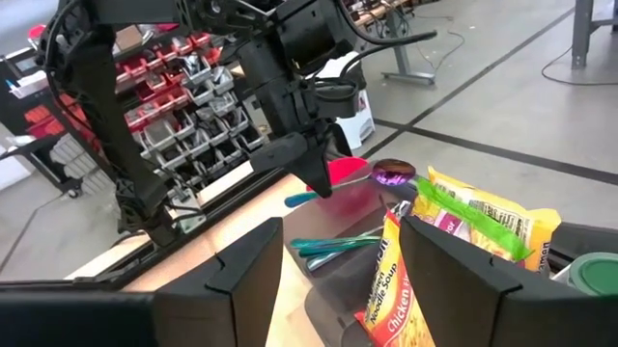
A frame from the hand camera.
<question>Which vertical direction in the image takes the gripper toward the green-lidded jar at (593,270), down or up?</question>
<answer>down</answer>
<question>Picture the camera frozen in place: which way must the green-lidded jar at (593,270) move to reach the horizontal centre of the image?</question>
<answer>left</answer>
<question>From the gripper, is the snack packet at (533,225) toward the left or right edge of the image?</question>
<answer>right</answer>
